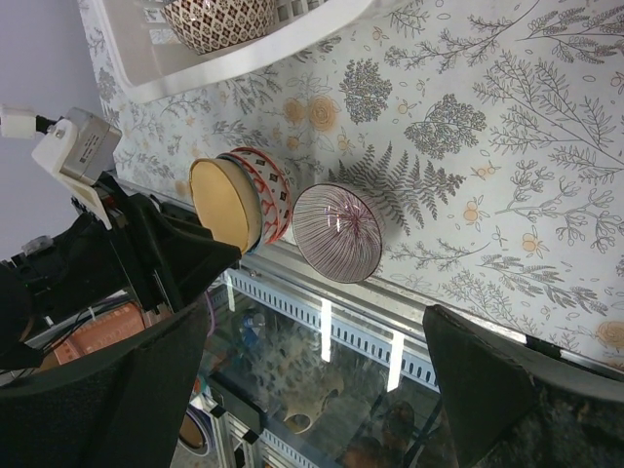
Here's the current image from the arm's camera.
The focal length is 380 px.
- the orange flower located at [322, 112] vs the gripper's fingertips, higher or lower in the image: higher
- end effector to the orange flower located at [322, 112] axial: 30.1 centimetres
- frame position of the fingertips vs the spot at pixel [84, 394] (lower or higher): higher
